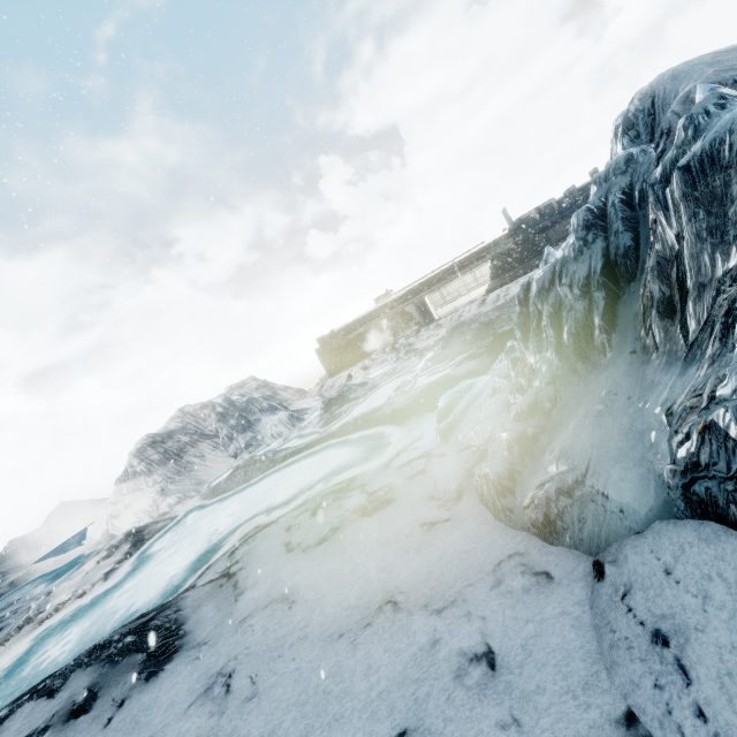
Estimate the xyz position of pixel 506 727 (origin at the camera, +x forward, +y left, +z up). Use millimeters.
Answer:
(3338, -1246, -3249)

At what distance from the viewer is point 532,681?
3609 mm

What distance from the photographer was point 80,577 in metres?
17.7

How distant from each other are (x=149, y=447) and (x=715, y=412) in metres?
32.0

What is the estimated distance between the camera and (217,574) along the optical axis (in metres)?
10.1

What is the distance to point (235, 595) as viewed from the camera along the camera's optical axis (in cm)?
862

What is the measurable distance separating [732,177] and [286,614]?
28.5 feet

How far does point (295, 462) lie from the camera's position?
61.5ft

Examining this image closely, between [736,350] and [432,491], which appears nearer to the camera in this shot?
[736,350]

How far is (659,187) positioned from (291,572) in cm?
920

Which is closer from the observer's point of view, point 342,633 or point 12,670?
point 342,633

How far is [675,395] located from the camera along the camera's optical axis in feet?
13.2

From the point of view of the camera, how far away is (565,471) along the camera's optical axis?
16.3 feet

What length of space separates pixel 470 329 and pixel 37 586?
32803 millimetres

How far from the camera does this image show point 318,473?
50.4 ft

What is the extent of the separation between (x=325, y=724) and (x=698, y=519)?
4.66 m

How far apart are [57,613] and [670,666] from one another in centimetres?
2120

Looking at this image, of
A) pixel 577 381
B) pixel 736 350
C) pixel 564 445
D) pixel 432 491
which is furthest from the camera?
pixel 432 491

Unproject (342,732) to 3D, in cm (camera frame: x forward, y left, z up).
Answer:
(412, 29, -408)

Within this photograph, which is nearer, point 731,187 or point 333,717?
point 731,187

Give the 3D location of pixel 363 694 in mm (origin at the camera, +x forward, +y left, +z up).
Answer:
(4430, 62, -3924)

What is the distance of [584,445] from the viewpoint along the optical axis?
4957mm

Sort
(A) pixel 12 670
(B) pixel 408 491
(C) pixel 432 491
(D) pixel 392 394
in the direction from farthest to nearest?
1. (D) pixel 392 394
2. (A) pixel 12 670
3. (B) pixel 408 491
4. (C) pixel 432 491
